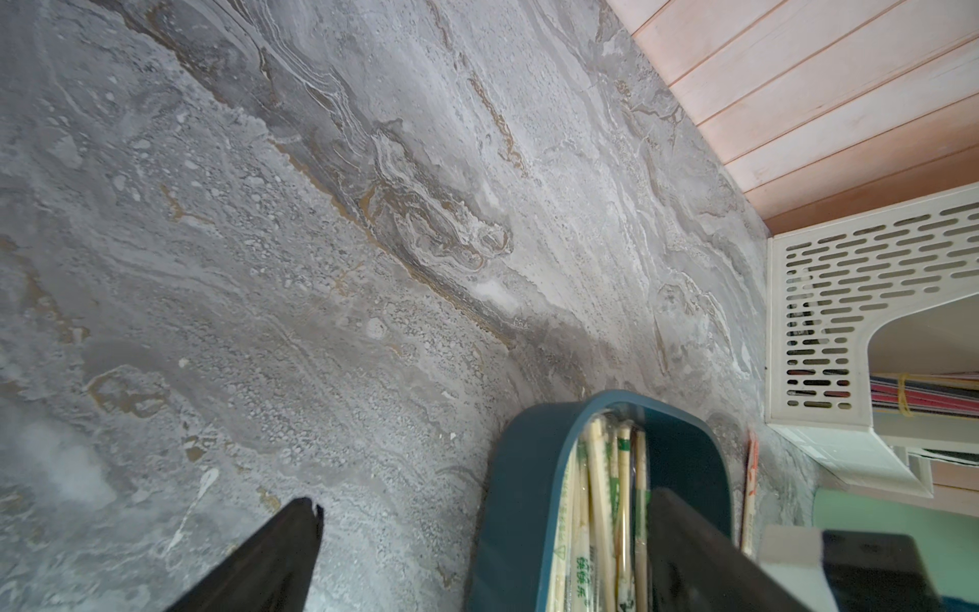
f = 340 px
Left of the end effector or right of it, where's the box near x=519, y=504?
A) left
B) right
B)
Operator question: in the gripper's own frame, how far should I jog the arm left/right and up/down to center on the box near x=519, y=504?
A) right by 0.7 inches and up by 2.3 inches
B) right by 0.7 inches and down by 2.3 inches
B)
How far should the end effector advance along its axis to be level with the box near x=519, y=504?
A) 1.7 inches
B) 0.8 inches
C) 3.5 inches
A)
